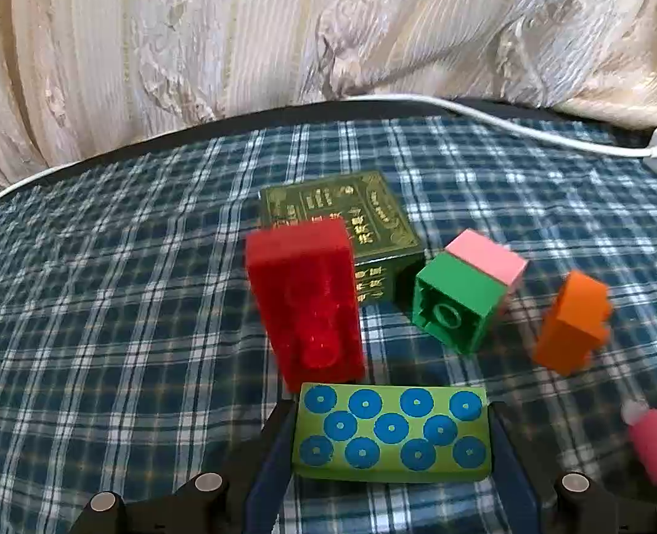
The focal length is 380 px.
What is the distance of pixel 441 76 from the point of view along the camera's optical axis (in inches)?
12.55

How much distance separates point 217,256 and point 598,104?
0.365 metres

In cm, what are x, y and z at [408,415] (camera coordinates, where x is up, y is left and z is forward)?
(-4.5, -2.4, 10.7)

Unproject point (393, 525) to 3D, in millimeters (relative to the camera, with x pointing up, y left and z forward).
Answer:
(-87, -19, 105)

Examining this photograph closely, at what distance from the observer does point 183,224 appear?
237mm

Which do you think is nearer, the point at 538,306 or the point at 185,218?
the point at 538,306

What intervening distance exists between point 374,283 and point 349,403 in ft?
0.207

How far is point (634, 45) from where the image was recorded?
0.838 ft

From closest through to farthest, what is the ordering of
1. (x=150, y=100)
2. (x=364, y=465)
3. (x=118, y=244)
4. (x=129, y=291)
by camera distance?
(x=364, y=465), (x=129, y=291), (x=118, y=244), (x=150, y=100)

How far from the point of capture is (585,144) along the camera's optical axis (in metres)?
0.259

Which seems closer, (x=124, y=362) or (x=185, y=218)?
(x=124, y=362)

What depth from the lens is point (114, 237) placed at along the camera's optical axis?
238 millimetres

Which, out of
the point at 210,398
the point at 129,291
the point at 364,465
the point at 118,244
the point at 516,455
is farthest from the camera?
the point at 118,244

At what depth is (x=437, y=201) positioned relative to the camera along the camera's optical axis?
227 mm

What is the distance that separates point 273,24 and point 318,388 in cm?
30.4

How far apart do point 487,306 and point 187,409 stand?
0.423 feet

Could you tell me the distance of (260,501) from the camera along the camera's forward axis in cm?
7.6

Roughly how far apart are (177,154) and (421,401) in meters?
0.301

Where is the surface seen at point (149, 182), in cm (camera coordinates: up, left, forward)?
(7.2, 15.0, 28.7)

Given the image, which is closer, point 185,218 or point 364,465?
point 364,465

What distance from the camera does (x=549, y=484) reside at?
64 millimetres

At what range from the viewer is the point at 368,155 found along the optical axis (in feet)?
0.900

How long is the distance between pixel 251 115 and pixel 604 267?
326mm
